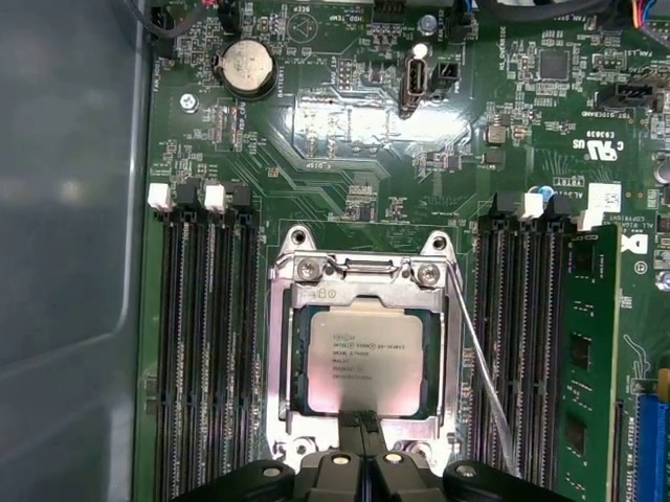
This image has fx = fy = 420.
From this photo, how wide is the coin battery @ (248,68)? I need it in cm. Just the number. 2.3
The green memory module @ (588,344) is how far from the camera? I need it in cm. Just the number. 14.3
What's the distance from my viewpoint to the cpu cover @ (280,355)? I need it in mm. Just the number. 163
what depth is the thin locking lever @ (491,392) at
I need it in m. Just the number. 0.162
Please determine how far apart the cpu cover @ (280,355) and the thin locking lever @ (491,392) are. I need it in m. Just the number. 0.085
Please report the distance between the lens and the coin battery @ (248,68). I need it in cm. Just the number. 16.0
